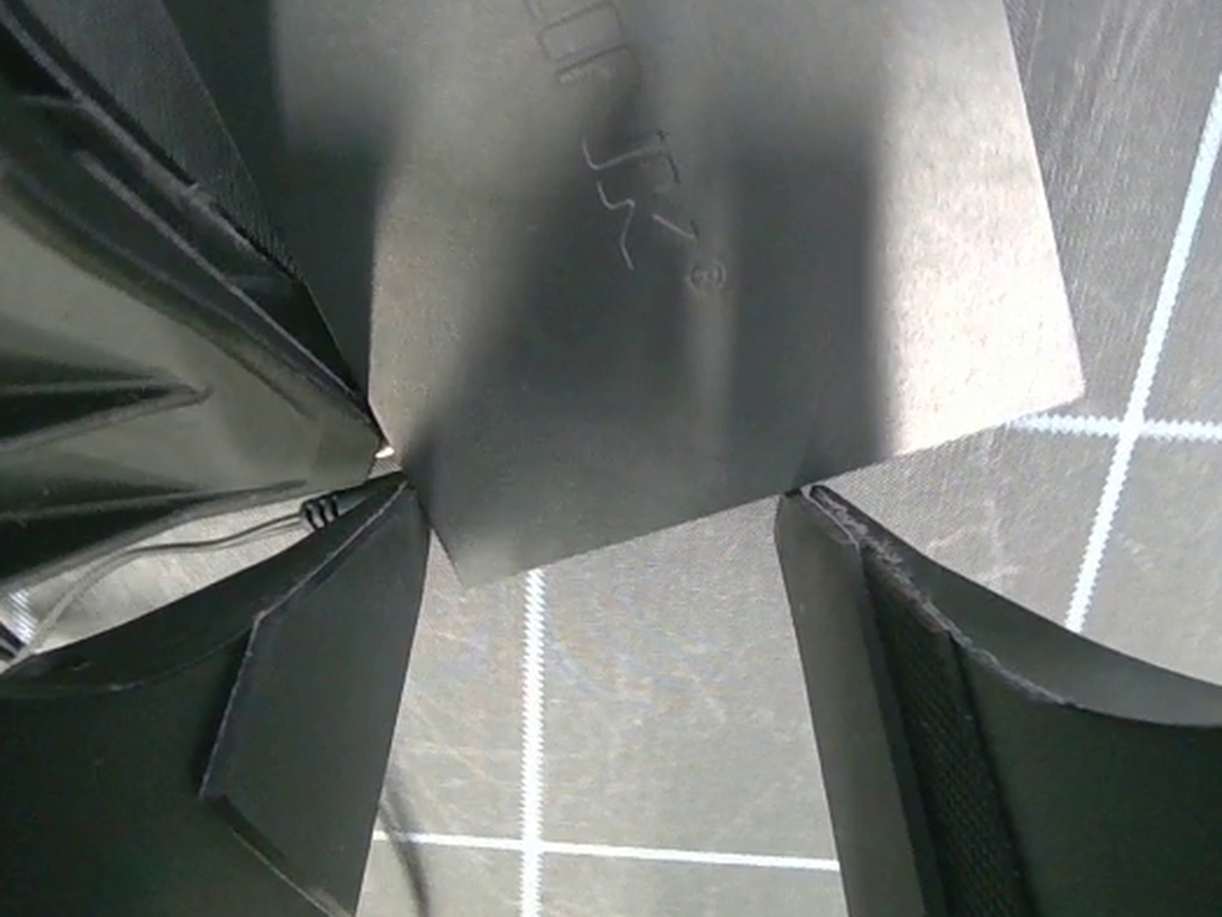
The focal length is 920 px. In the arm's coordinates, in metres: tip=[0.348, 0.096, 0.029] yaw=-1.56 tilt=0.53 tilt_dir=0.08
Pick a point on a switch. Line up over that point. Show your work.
Switch: pixel (663, 190)
Going straight down, the gripper lands at: (602, 506)
Offset right in the picture ≈ 0.009 m
Offset up in the picture ≈ 0.052 m
Picture right, in the arm's axes = (cos(yaw), sin(yaw)) = (cos(-1.56), sin(-1.56)) = (0.011, -1.000)
Picture up, in the arm's axes = (-sin(yaw), cos(yaw)) = (1.000, 0.011)
Move = offset right * picture right + offset up * picture up = 0.009 * (0.011, -1.000) + 0.052 * (1.000, 0.011) = (0.052, -0.008) m
Goal = tip + move = (0.348, 0.096) + (0.052, -0.008) = (0.400, 0.088) m
Distance to move = sqrt(0.052^2 + (-0.008)^2) = 0.053 m
Lined up before moving (within 0.02 m)? 0.053 >= 0.02, so no
